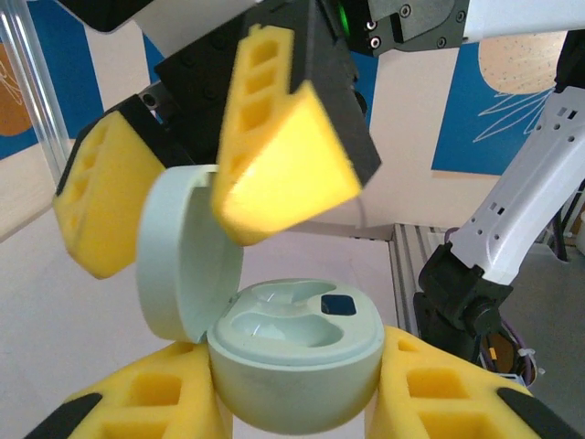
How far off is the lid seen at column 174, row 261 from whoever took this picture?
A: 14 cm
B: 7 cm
B
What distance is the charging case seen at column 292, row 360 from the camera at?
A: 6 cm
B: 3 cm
A
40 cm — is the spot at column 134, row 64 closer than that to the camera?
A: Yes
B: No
B
